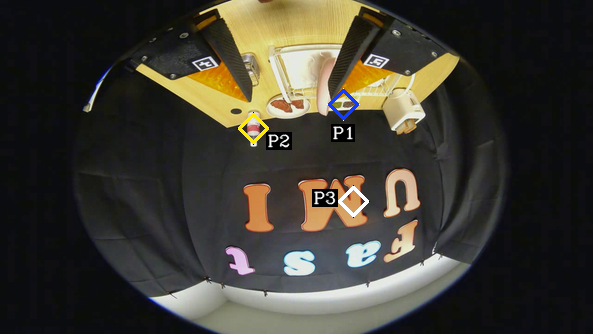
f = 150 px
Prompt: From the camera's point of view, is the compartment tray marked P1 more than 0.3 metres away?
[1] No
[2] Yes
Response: 2

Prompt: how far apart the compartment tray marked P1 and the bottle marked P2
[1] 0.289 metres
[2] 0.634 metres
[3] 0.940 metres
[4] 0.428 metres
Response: 4

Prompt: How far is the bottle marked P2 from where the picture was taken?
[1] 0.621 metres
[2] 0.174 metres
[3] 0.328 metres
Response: 1

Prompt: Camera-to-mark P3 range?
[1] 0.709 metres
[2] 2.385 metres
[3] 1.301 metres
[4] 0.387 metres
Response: 1

